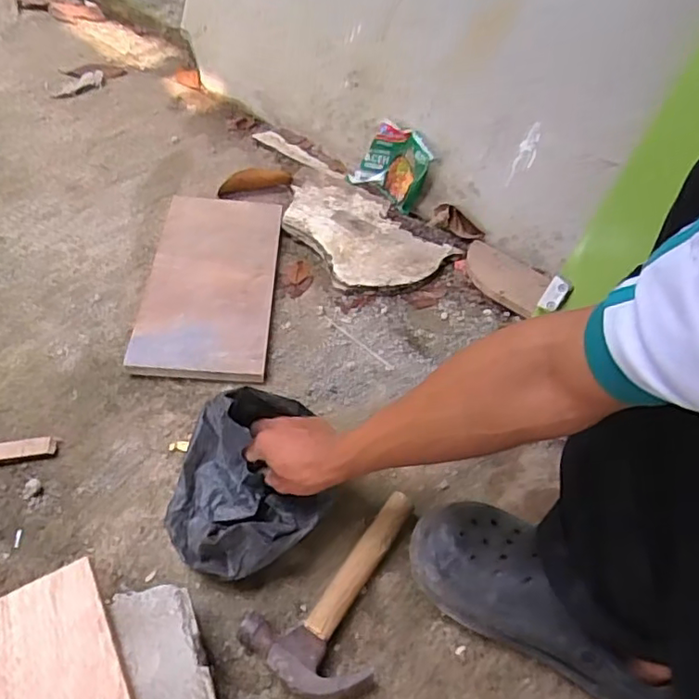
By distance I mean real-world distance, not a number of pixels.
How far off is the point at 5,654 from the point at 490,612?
1.359 ft

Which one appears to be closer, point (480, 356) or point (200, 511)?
point (480, 356)

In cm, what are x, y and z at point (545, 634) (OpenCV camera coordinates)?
(17.5, 25.5, 53.4)

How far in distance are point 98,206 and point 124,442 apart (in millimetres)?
454

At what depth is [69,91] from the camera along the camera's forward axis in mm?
1153

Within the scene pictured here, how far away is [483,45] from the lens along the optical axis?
92.0 centimetres

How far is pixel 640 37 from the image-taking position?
808mm

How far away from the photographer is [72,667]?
0.480m

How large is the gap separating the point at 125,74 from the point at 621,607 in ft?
4.126

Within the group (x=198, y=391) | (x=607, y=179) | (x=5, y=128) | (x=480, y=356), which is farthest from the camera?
(x=5, y=128)

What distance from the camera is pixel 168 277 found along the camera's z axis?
2.761 ft

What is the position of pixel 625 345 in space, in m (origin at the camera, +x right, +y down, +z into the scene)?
(0.152, -0.002, 0.329)

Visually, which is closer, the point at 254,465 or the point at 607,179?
the point at 254,465

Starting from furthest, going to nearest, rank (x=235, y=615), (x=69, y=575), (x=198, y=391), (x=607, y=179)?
(x=607, y=179), (x=198, y=391), (x=235, y=615), (x=69, y=575)

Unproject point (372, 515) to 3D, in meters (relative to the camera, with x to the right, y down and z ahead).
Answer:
(0.025, 0.184, 0.662)

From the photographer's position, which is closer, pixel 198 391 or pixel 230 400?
pixel 230 400

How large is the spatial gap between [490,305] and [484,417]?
49.0 cm

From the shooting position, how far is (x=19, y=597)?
509 millimetres

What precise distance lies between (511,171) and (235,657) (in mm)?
756

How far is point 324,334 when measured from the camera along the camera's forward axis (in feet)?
2.721

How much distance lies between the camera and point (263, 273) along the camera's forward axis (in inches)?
34.35

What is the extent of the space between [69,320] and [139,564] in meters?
0.360

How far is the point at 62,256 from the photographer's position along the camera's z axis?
88.1cm
